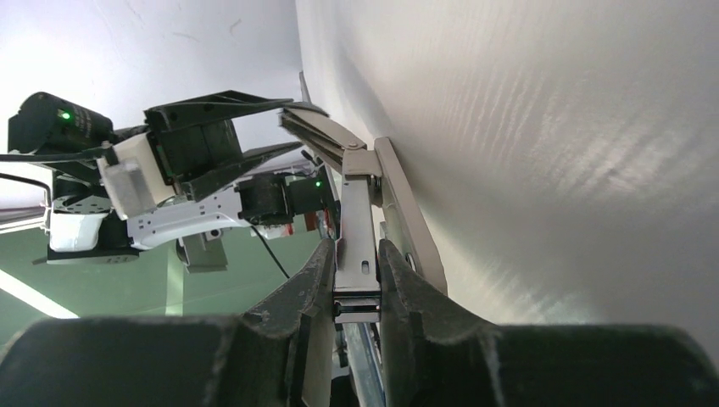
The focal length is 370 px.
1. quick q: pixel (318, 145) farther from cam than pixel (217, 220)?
nope
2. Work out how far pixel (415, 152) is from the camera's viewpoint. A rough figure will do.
about 188 millimetres
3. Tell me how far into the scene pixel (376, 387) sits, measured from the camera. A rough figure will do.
about 580 millimetres
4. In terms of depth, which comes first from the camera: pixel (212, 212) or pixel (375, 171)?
pixel (375, 171)
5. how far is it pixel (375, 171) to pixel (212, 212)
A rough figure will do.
about 474 millimetres
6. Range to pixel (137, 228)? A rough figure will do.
about 594 millimetres
